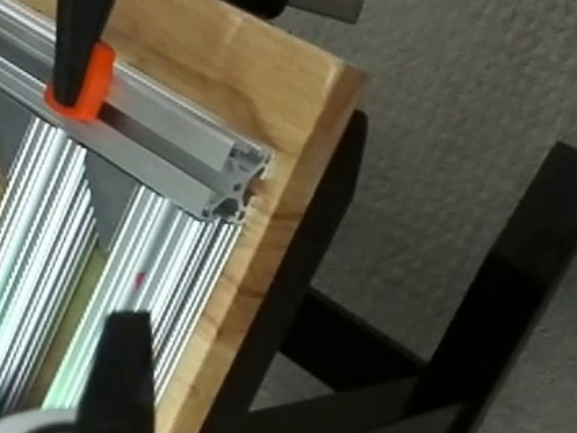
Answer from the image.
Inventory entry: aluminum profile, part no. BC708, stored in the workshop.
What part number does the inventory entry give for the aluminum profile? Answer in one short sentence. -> The part number is BC708.
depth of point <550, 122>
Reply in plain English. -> The distance from the camera to point <550, 122> is 105.4 cm.
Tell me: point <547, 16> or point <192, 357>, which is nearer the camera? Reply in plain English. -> Comparing how far point <547, 16> and point <192, 357> are from the camera, the nearer is point <192, 357>.
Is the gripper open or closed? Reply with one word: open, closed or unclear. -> Unclear
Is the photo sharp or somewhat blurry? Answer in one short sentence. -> The photo is somewhat soft and blurry.
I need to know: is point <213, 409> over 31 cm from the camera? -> yes
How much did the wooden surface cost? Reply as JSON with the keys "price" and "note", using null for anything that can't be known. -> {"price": null, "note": "The photo can't show what the wooden surface cost."}
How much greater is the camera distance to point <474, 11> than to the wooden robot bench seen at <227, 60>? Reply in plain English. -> Compared with the wooden robot bench seen at <227, 60>, point <474, 11> is farther from the lens by 62.6 cm.
